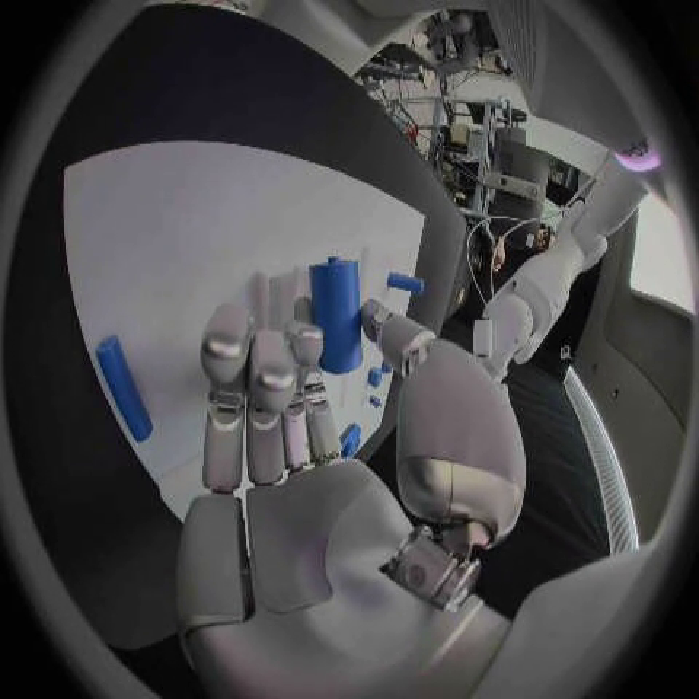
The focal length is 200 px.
measured distance the blue cylinder at [337, 313] to point [450, 146] - 149.4 cm.
the blue cylinder at [337, 313] or point [450, 146] in front - The blue cylinder at [337, 313].
range to point [367, 254] - 19.6 cm.
point [441, 194] camera range - 30.7 cm.
how much farther point [366, 431] is than point [249, 165] - 31.2 cm.
point [455, 227] distance from lens - 43.7 cm.
distance from point [455, 227] to point [367, 254] - 40.4 cm.
estimated 3D distance, point [441, 194] to point [249, 165] - 36.1 cm.
